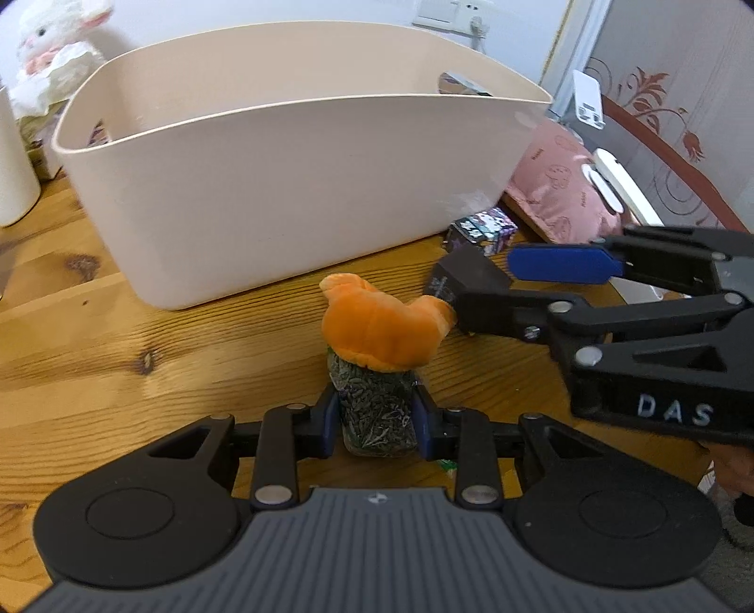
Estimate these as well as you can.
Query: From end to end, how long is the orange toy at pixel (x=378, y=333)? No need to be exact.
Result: 5 centimeters
